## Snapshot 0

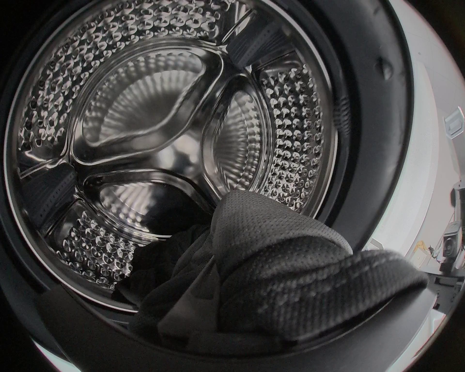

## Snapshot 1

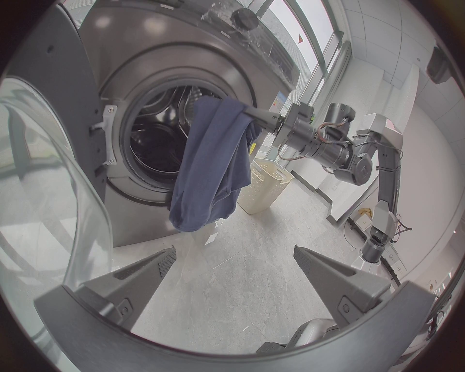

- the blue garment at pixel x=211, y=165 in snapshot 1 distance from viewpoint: 0.23 m
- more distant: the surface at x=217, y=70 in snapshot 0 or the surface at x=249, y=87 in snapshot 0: The surface at x=249, y=87 in snapshot 0
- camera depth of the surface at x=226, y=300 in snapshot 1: 0.41 m
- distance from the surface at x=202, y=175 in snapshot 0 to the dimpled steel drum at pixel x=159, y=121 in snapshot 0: 0.14 m
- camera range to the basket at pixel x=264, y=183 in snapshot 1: 0.77 m
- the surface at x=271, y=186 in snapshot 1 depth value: 0.76 m
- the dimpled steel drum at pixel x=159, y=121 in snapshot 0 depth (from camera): 0.20 m
